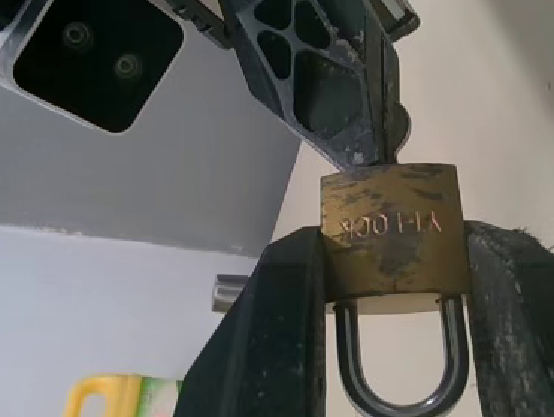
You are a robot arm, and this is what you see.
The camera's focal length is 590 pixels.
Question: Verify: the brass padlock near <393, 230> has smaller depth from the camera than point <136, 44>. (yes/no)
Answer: Yes

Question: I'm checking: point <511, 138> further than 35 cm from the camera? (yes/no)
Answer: No

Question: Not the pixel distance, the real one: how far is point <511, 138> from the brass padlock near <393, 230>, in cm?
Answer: 16

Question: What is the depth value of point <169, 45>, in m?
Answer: 0.17

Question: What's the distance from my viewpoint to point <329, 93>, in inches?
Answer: 4

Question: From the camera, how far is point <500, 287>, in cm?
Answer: 8

